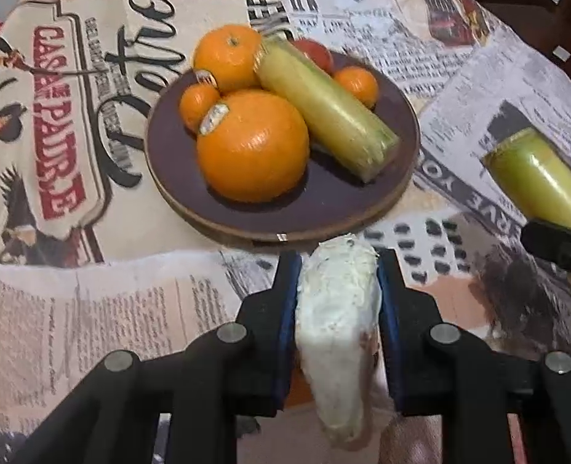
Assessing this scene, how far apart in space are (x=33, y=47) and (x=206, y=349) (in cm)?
38.6

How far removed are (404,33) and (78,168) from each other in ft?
1.146

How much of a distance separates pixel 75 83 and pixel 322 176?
25.4cm

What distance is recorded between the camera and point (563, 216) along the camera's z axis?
0.442 ft

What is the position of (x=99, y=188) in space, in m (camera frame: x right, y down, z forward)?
(-0.128, -0.025, 0.236)

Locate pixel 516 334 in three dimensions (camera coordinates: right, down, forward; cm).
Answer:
(14.0, 7.1, 20.0)

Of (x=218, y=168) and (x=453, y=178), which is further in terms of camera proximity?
(x=453, y=178)

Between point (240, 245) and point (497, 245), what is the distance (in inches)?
6.75

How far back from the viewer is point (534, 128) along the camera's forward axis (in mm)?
283

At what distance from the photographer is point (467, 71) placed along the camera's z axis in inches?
12.25

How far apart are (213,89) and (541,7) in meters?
2.306

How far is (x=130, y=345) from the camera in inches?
7.63

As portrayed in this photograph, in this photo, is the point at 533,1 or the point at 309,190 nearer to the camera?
the point at 309,190

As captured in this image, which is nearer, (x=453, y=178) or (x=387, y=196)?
(x=387, y=196)

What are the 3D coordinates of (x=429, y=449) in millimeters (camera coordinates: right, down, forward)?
(68, 117, 163)

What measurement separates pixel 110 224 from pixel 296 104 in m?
0.142

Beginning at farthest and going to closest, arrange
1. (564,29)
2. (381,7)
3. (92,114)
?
(564,29) > (381,7) > (92,114)

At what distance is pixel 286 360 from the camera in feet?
0.268

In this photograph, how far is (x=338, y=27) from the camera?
0.360 metres

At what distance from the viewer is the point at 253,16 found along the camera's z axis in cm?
36.7

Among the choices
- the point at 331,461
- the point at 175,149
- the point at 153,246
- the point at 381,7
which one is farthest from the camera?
the point at 381,7

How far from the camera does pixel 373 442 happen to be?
167 mm

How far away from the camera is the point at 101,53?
0.323 metres
